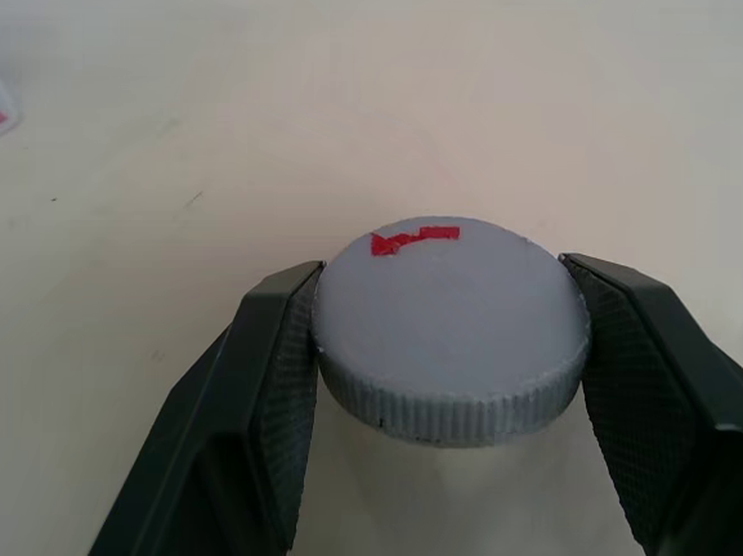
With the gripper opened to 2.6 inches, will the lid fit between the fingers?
Yep.
